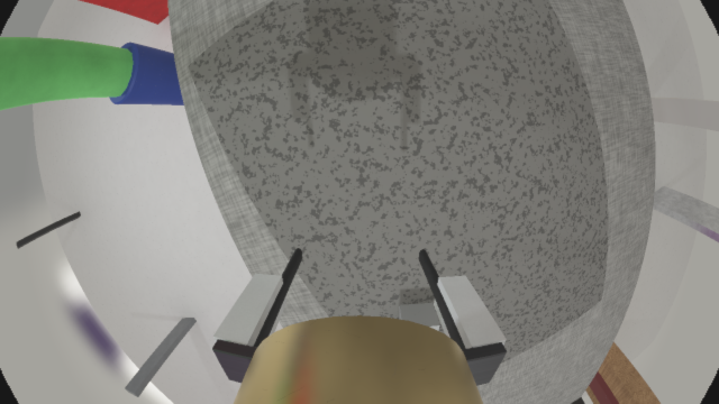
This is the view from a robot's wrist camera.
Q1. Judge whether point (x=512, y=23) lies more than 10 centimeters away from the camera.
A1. yes

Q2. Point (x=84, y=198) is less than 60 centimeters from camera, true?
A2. no

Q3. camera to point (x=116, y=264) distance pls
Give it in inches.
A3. 57.7

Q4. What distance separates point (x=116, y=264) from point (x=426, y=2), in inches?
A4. 110.5

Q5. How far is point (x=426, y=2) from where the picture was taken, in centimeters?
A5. 18.0

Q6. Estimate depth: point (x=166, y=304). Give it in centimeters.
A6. 150.9

